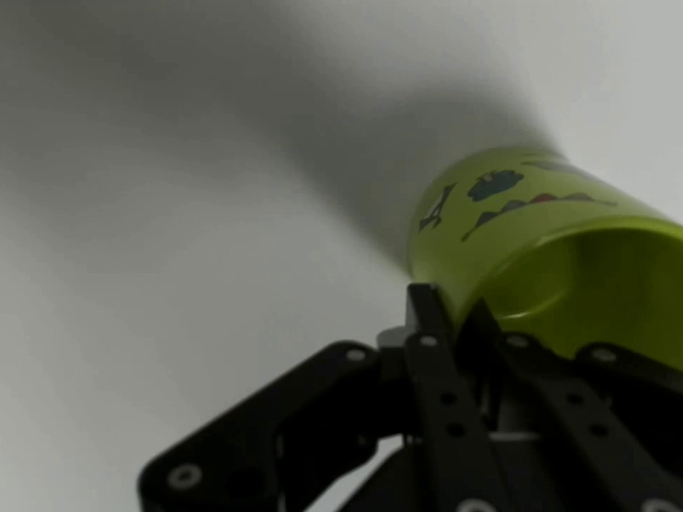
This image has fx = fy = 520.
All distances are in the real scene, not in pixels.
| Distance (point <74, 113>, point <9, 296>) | 92 millimeters |
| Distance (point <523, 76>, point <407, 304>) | 109 millimeters |
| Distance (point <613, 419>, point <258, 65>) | 165 millimeters |
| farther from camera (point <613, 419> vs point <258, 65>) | Point <258, 65> |
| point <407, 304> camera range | 160 millimeters |
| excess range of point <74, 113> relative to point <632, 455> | 120 millimeters |
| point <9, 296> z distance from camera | 235 millimeters |
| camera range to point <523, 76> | 204 millimeters |
